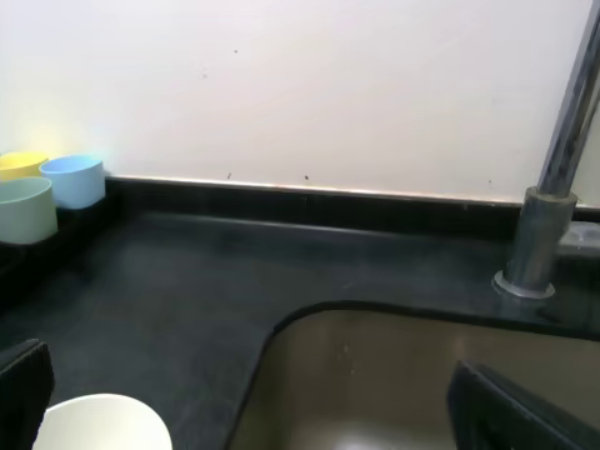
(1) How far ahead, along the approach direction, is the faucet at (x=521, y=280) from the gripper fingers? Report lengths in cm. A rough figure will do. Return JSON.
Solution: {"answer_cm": 24}
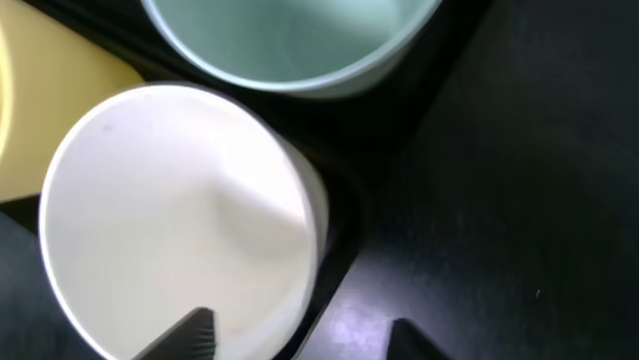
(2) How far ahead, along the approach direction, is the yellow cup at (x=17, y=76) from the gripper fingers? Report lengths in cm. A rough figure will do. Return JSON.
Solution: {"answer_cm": 4}
